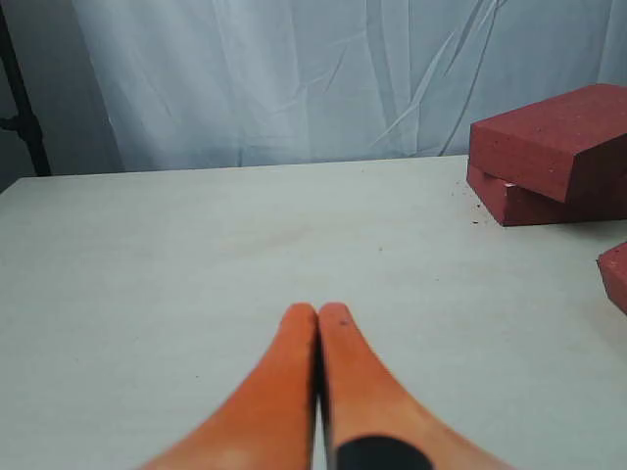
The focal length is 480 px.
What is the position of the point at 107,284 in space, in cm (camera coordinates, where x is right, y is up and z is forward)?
(-19.7, -6.8, 46.6)

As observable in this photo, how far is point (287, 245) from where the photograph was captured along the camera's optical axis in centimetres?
51.0

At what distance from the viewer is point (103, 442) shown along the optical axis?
31.6 centimetres

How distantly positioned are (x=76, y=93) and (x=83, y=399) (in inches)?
19.50

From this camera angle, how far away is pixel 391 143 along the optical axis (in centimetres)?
72.2

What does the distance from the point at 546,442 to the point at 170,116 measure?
60.7 cm

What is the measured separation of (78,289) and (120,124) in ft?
1.079

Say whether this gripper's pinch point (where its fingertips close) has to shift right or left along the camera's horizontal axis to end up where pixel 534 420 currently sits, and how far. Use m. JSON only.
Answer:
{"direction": "right", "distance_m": 0.141}

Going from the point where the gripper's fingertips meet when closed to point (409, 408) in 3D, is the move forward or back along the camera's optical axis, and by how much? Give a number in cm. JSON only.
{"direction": "back", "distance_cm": 4.7}

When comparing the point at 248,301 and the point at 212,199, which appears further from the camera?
the point at 212,199

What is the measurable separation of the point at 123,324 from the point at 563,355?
35.0cm

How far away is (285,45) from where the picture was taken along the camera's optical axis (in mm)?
657

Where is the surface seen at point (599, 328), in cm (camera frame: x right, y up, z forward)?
(22.4, -9.0, 38.0)

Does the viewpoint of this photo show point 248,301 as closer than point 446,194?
Yes

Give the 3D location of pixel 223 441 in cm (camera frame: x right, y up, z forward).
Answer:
(-1.2, -3.0, 6.4)

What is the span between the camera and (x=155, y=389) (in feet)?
1.154

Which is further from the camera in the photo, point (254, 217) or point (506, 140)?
point (254, 217)

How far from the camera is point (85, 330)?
1.347 feet

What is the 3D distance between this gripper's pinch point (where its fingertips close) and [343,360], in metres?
0.033

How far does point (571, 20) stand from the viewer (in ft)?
2.102

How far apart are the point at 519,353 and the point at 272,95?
0.476 m

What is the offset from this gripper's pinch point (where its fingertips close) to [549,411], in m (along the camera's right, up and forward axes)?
(0.153, -0.098, 0.198)

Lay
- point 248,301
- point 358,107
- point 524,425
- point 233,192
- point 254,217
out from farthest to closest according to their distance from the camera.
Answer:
point 358,107
point 233,192
point 254,217
point 248,301
point 524,425

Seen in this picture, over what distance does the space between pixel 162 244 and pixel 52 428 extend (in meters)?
0.228

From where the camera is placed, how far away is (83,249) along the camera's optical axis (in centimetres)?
52.4

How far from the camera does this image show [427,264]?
0.465 meters

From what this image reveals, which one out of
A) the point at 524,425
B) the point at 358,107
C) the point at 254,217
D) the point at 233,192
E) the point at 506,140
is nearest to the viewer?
the point at 524,425
